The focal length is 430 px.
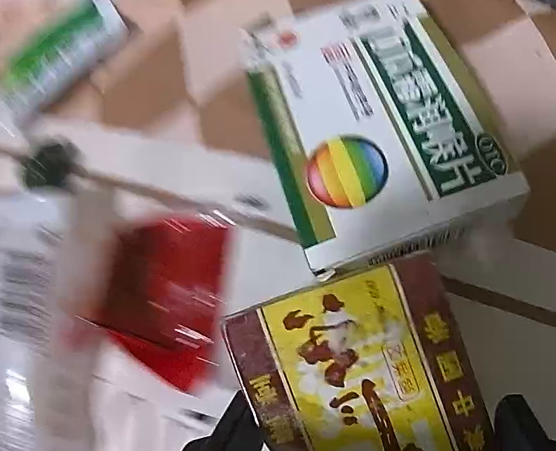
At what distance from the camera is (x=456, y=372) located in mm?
85

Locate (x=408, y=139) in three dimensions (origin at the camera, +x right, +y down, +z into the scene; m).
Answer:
(0.035, -0.025, 0.116)

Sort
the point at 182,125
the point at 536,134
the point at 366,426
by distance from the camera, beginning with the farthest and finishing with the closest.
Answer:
the point at 182,125, the point at 536,134, the point at 366,426

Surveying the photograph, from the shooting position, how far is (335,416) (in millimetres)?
86

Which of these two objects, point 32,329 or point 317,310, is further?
point 32,329

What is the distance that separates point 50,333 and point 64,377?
1.5 cm

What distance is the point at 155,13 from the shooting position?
167mm

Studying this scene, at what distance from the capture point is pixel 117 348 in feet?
0.425

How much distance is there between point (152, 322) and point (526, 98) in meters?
0.135

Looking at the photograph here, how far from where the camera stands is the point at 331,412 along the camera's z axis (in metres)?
0.087

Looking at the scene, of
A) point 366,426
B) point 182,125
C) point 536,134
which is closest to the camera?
point 366,426

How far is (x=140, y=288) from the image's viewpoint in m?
0.132

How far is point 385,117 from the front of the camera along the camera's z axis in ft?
0.392

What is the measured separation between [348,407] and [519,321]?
0.175 ft

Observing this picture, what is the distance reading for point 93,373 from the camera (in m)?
0.129

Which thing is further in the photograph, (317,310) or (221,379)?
(221,379)

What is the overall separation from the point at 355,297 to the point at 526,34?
0.109m

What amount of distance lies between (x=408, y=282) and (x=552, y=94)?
8.2cm

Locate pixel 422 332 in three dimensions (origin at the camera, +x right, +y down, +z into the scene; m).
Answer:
(0.031, 0.023, 0.088)

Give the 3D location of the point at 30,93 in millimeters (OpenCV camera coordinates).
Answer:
(-118, -63, 171)

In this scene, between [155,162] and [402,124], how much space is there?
8.1 centimetres

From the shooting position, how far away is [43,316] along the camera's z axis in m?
0.133
